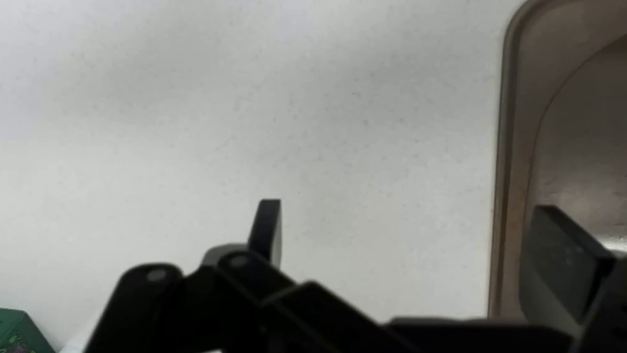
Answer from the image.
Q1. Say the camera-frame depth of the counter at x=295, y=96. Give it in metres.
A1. around 0.37 m

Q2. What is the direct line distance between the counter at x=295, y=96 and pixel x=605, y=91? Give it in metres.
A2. around 0.22 m

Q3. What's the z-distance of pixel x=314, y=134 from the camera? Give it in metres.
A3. around 0.38 m

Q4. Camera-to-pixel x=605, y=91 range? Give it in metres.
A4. around 0.30 m

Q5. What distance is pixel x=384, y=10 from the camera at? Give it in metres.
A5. around 0.31 m

